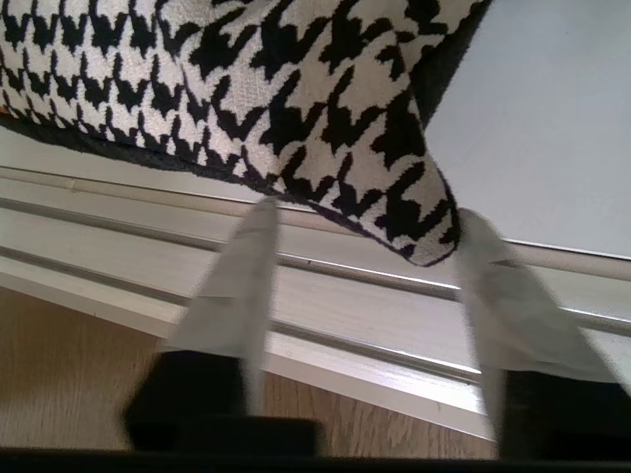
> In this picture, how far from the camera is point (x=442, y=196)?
~11.7 cm
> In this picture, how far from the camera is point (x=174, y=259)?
~29.9 cm
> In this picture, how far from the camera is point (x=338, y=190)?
~12.8 cm
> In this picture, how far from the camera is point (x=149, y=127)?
~17.3 cm
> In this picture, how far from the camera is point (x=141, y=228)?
~31.2 cm
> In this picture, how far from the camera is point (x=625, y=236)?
~19.3 cm
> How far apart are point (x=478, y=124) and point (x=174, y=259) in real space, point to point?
~21.4 cm
